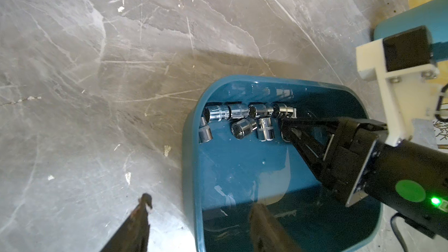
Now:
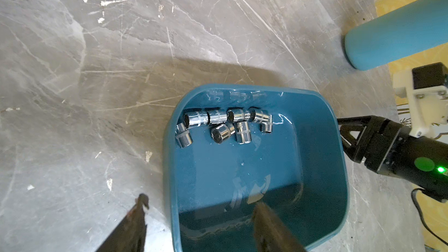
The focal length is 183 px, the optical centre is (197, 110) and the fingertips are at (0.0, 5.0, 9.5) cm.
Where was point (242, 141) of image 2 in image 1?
[264, 139]
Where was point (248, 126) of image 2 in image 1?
[271, 123]
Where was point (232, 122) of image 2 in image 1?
[254, 117]
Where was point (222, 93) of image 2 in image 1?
[244, 87]
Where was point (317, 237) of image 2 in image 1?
[344, 246]
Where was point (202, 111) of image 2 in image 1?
[223, 105]
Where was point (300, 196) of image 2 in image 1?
[323, 200]
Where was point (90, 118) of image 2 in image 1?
[110, 109]
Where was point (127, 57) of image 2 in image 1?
[147, 47]
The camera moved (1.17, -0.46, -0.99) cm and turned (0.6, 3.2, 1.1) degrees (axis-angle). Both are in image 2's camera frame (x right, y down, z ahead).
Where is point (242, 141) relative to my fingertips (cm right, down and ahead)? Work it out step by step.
Match in image 1: (264, 139)
Lens distortion: small
Without the rotation = (264, 139) rotated by (-0.6, -3.2, -1.1) degrees = (253, 139)
Parallax in x = 253 − 242 = 11 px
Pixels from centre = 253 − 197 = 56 px
Depth = (focal length × move right − pixels from centre × move ahead) ÷ parallax = (183 × 1.17 − 56 × (-0.99)) ÷ 11 = (214.11 − (-55.44)) ÷ 11 = 269.55 ÷ 11 = 24.5 cm
Right of the camera ≈ 6.0 cm
Down from the camera ≈ 3.9 cm
Offset = (right, down, depth) − fingertips = (6.0, 3.9, 24.5) − (0.0, 5.0, 9.5) = (6.0, -1.1, 15.0) cm
Between the fingers? no
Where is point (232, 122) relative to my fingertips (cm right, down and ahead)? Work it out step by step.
Match in image 1: (254, 117)
Lens distortion: small
Without the rotation = (254, 117) rotated by (-0.6, -3.2, -1.1) degrees = (243, 118)
Parallax in x = 243 − 232 = 11 px
Pixels from centre = 243 − 197 = 46 px
Depth = (focal length × move right − pixels from centre × move ahead) ÷ parallax = (183 × 1.17 − 46 × (-0.99)) ÷ 11 = (214.11 − (-45.54)) ÷ 11 = 259.65 ÷ 11 = 23.6 cm
Right of the camera ≈ 4.5 cm
Down from the camera ≈ 1.3 cm
Offset = (right, down, depth) − fingertips = (4.5, 1.3, 23.6) − (0.0, 5.0, 9.5) = (4.5, -3.7, 14.1) cm
Between the fingers? no
